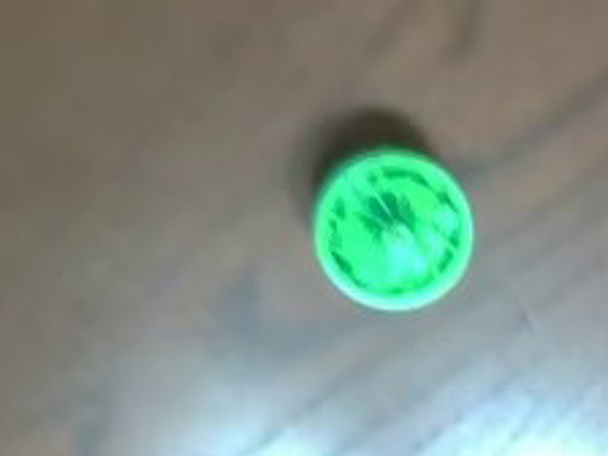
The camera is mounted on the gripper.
<question>Is the spot at pixel (579, 215) in excess of 0.68m from the lens?</question>
<answer>No</answer>
<question>The spot at pixel (14, 400) is how far from the camera in metres?</question>
<answer>0.323</answer>
<question>Quick one: depth of the spot at pixel (33, 454) in metres?</question>
<answer>0.328</answer>
<question>I need the actual distance from the spot at pixel (147, 430) to the spot at pixel (14, 400), not the on-screen one. Use metres.</question>
<answer>0.051</answer>
<question>what is distance of the spot at pixel (286, 175) to the camera
Use metres.</question>
<answer>0.310</answer>
<question>If I drew a straight line from the spot at pixel (579, 215) to the spot at pixel (131, 96), how long would it be in metres?</question>
<answer>0.162</answer>
<question>Report the depth value at the spot at pixel (131, 96). Use metres.</question>
<answer>0.303</answer>
